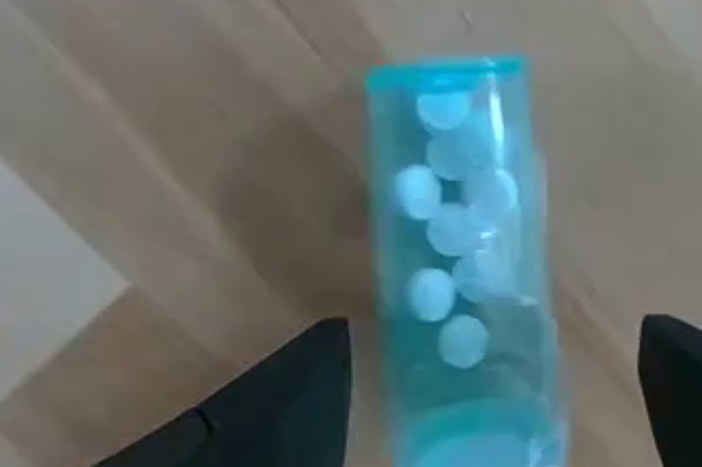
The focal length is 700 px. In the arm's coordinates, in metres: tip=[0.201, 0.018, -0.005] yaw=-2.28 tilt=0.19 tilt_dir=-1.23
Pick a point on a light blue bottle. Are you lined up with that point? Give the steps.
Light blue bottle: at (464, 343)
Spot straight below the gripper: (508, 344)
Gap right in the picture ≈ -0.008 m
Gap up in the picture ≈ 0.003 m
Picture right, in the arm's axes = (cos(yaw), sin(yaw)) = (cos(-2.28), sin(-2.28)) = (-0.651, -0.759)
Picture up, in the arm's axes = (-sin(yaw), cos(yaw)) = (0.759, -0.651)
Move = gap right * picture right + gap up * picture up = -0.008 * (-0.651, -0.759) + 0.003 * (0.759, -0.651) = (0.007, 0.004) m
New position = tip + move = (0.201, 0.018) + (0.007, 0.004) = (0.208, 0.022) m
Distance to move = sqrt(0.007^2 + 0.004^2) = 0.008 m
Lined up (within 0.02 m)? 0.008 < 0.02, so yes
